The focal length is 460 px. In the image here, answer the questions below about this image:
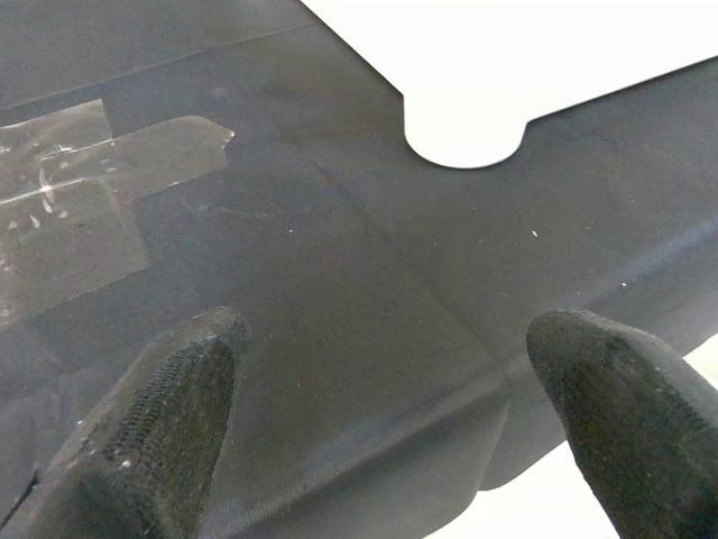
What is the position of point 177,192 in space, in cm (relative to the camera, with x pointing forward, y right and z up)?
(21.2, -8.5, 3.5)

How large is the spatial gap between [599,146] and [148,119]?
0.237 metres

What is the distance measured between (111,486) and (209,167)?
18.8 centimetres

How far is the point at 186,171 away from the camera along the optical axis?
0.727 feet

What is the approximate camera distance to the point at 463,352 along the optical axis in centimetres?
15.7

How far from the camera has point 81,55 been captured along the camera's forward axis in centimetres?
30.7

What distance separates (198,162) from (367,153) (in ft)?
0.275

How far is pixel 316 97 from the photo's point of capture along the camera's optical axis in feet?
0.846

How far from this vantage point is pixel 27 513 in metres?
0.051

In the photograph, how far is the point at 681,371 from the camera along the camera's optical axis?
0.066 metres

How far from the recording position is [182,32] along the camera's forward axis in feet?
1.060

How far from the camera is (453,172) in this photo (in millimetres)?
211

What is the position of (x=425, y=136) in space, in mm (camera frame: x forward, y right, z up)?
(211, 30, 60)

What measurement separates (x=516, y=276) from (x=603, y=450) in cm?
10.5

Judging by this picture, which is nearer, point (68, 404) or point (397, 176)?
point (68, 404)

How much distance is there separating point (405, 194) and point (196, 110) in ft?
0.444

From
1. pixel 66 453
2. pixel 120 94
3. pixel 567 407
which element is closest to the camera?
pixel 66 453

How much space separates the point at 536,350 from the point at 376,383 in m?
0.067

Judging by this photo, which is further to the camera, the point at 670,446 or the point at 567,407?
the point at 567,407

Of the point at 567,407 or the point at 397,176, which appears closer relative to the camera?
the point at 567,407

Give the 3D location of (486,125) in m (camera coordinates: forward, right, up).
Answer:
(0.201, 0.055, 0.062)

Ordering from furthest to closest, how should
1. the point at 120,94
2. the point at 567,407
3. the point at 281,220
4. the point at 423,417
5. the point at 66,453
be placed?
1. the point at 120,94
2. the point at 281,220
3. the point at 423,417
4. the point at 567,407
5. the point at 66,453

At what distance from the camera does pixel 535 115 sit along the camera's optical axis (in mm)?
234
